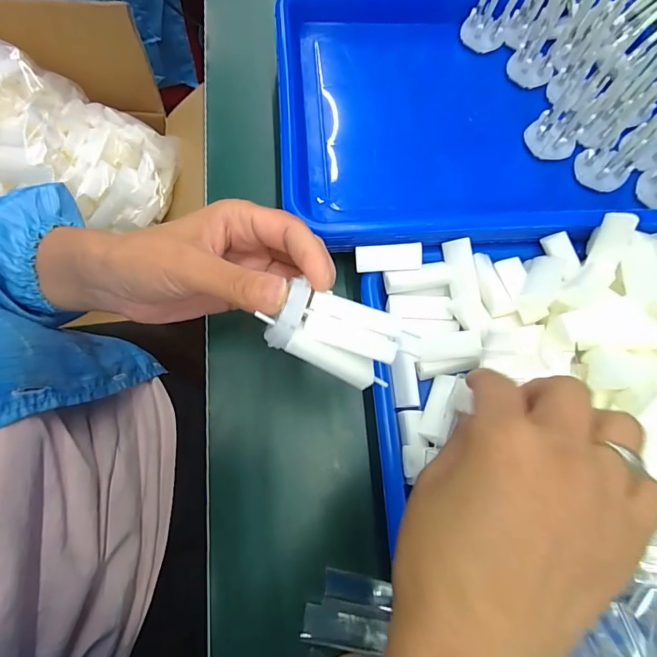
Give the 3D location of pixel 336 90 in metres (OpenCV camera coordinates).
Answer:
(0.006, -0.205, 0.349)

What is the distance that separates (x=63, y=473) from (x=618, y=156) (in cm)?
46.1

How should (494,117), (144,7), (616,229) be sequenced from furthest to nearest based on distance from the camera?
(144,7) → (494,117) → (616,229)

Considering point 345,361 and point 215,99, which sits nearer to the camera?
point 345,361

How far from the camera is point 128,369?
0.40 meters

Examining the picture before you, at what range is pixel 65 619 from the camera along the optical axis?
0.920 feet

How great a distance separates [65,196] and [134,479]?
249 mm

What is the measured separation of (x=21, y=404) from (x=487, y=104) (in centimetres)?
41.5

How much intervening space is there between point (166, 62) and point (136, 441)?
97.1 cm

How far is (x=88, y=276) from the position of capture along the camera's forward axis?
237mm

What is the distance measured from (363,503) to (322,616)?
10.3 cm

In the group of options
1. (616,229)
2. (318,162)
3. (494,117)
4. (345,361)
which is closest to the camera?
(345,361)

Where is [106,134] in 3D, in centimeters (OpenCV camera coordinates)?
(-27.3, -23.8, 48.7)

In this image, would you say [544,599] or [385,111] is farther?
[385,111]

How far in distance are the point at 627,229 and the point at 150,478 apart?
0.44m

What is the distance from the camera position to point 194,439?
1.893 ft

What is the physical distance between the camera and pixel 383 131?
348 millimetres

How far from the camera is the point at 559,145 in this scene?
33.3 cm

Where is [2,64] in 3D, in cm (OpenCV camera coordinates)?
(-35.8, -29.0, 42.5)

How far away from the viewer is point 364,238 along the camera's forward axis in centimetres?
29.4

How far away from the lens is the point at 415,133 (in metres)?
0.35

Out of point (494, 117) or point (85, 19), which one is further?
point (85, 19)

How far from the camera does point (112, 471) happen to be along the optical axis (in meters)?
0.36
